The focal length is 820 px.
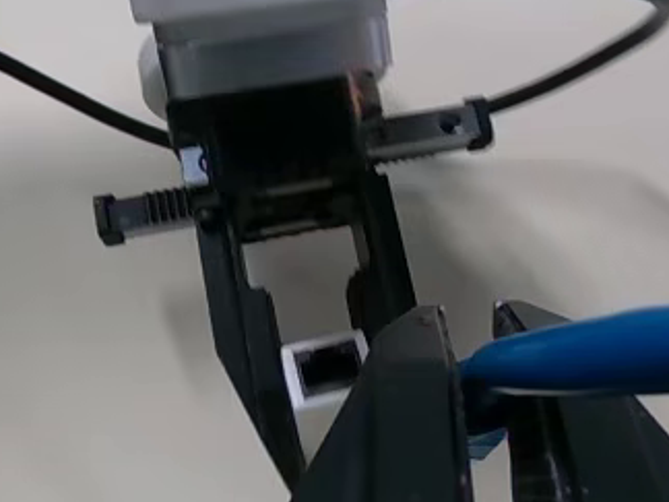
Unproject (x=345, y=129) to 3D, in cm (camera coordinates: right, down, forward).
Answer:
(0.3, -2.8, 19.1)

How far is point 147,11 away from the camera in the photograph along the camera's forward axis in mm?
141

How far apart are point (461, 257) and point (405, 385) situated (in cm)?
18.9

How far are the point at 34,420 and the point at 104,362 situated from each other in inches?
0.99

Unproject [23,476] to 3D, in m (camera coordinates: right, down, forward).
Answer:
(-0.082, 0.060, 0.221)

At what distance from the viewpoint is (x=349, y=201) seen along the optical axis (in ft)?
0.662

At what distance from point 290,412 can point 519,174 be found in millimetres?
140

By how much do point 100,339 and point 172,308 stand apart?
2.3 centimetres

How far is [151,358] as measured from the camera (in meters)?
0.245

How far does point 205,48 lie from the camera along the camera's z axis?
0.152 meters

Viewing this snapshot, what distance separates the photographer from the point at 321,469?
0.070m

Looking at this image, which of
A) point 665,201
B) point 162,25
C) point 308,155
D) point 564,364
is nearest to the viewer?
point 564,364

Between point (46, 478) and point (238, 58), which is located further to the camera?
point (46, 478)

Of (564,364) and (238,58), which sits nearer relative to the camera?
(564,364)

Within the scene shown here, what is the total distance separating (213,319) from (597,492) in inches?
5.40

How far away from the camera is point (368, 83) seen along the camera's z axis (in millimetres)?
209

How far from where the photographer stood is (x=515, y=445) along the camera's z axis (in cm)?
8.1

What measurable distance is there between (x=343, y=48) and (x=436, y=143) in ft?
0.186

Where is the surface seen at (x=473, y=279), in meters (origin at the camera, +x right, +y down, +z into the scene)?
(0.044, 0.009, 0.253)

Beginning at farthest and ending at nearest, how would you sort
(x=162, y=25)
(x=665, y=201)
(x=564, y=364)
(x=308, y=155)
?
(x=665, y=201) > (x=308, y=155) > (x=162, y=25) > (x=564, y=364)

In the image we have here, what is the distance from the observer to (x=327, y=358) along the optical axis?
18.8 centimetres

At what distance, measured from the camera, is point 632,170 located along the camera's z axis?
0.279 m
